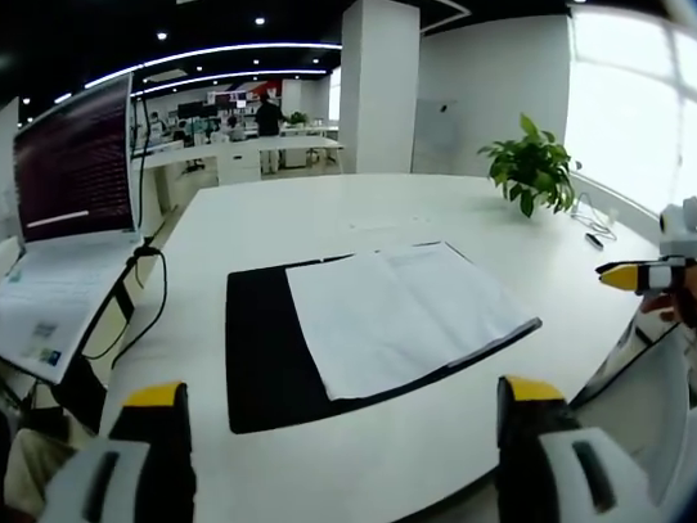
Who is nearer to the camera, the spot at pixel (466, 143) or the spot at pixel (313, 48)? The spot at pixel (466, 143)
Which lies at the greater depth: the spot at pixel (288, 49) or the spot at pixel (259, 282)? The spot at pixel (288, 49)
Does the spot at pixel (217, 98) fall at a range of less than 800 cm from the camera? Yes
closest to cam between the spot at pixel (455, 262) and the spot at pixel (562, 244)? The spot at pixel (455, 262)
